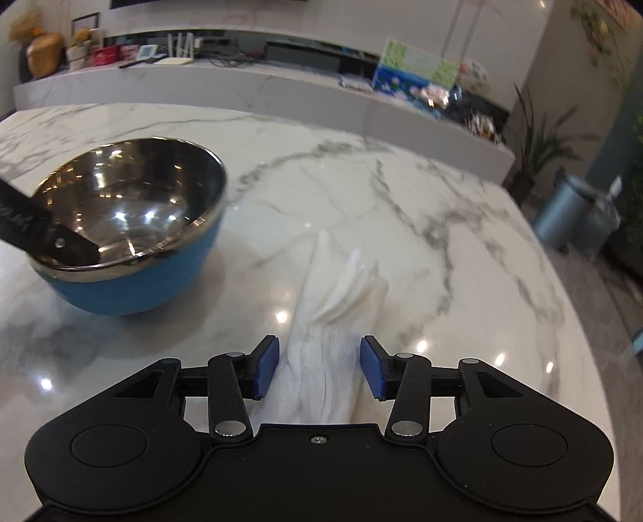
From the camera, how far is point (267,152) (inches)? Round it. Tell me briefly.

The distance from the camera to point (267,152) is 13 in.

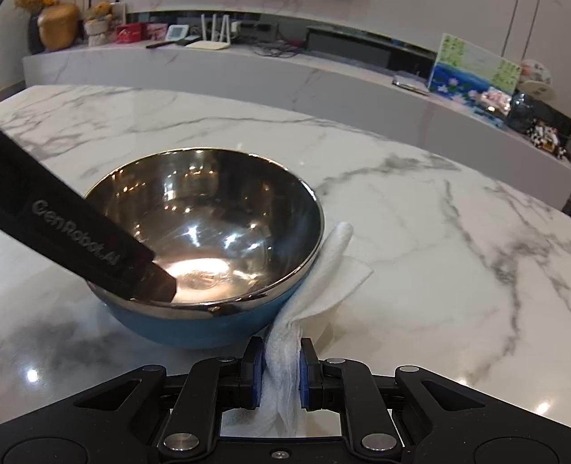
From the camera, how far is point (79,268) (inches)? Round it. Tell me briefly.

The distance from the camera to point (79,268) is 4 in.

